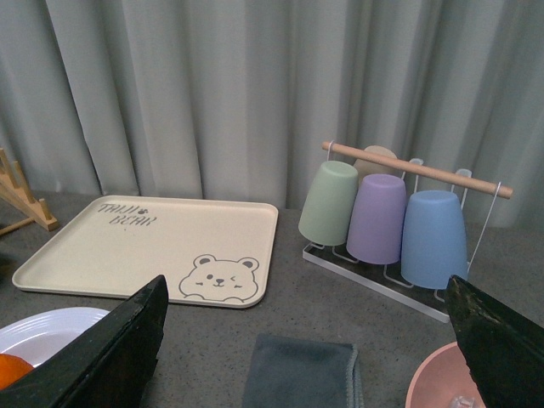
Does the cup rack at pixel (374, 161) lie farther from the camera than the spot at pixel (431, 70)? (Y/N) N.
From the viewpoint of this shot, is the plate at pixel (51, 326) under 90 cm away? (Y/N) Y.
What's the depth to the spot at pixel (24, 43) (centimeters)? Approx. 57.0 cm.
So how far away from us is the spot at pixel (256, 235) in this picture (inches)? Approx. 23.8 in.
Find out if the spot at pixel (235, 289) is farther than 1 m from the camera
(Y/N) N.
